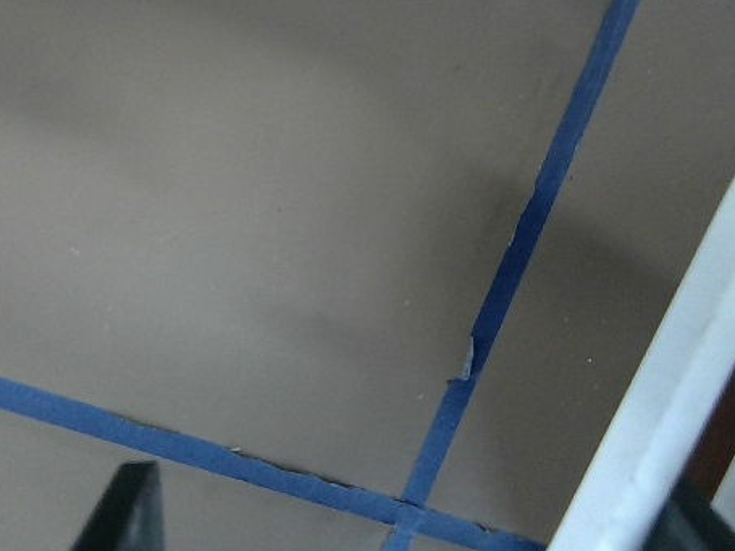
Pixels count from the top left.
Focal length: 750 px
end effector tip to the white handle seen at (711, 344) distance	2.8 inches
